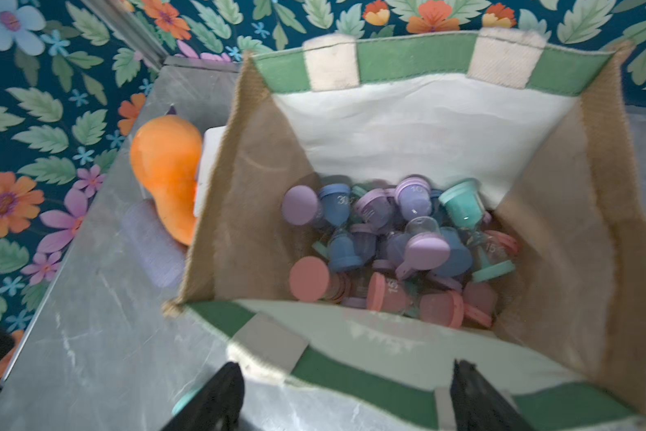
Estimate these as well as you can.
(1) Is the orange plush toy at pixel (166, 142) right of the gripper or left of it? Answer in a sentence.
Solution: With respect to the fingers, the orange plush toy at pixel (166, 142) is located on the left.
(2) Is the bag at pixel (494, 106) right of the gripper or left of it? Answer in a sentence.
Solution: With respect to the fingers, the bag at pixel (494, 106) is located on the right.
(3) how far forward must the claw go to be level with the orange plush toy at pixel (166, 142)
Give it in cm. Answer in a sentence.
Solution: The orange plush toy at pixel (166, 142) lies ahead of the gripper tips, along the gripper axis, by 34.6 cm.
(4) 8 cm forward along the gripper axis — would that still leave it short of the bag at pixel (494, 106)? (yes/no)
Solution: yes
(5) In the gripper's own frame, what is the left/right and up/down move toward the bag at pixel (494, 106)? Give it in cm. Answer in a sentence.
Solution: To center the bag at pixel (494, 106) on the tool axis, the gripper moves 11.3 cm to the right and 6.8 cm up.
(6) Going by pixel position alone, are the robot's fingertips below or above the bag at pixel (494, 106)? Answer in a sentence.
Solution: In the image, the robot's fingertips are below the bag at pixel (494, 106).
